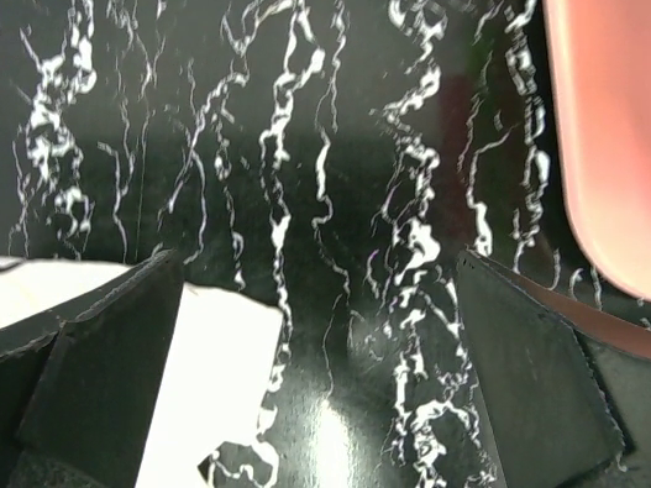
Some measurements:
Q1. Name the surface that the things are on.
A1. They are on a glossy black surface with white marble-like veins.

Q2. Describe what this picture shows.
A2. Two dark gripper fingers reach over a black surface with white marble-like veins, with a flat white item at the lower left and part of a pink object at the upper right.

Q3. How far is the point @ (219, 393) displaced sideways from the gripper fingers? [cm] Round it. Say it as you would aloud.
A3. Left eight centimetres.

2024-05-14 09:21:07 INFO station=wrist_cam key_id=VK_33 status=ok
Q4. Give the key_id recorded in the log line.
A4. VK_33

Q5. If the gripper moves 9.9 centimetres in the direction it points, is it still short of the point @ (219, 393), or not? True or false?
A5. False.

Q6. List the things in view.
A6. gripper fingers, white flat item, pink object, black veined surface

